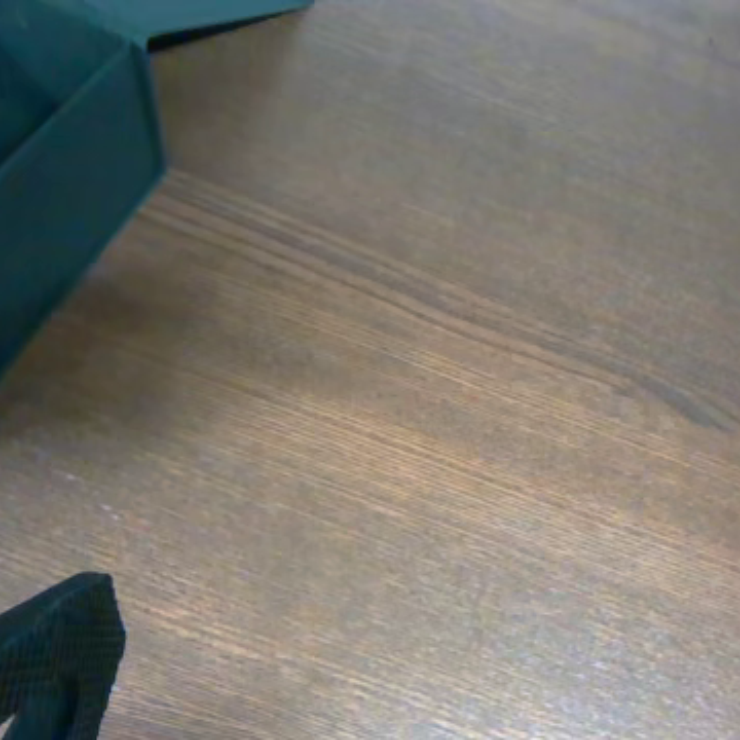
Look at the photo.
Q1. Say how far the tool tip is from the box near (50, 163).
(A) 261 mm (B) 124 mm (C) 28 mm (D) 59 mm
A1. A

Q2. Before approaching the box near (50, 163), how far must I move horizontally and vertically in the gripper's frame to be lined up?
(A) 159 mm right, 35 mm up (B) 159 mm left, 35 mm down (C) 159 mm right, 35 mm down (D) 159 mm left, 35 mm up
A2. D

